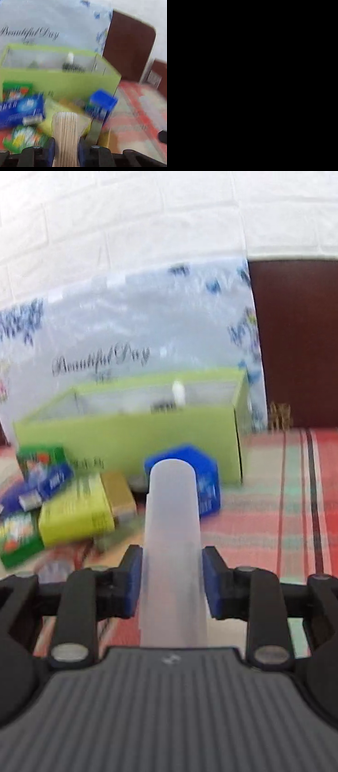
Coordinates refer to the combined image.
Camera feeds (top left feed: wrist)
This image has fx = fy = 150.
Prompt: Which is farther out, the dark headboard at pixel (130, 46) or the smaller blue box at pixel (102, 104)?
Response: That's the dark headboard.

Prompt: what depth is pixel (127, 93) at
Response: It's 48.6 centimetres away.

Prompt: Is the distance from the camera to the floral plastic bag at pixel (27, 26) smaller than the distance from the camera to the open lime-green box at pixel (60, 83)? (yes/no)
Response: No

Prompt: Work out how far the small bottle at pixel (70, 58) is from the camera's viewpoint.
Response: 46.2 centimetres or so.

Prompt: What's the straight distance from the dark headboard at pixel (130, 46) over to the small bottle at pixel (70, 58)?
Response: I get 22.4 centimetres.

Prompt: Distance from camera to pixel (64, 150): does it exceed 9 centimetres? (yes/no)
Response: Yes

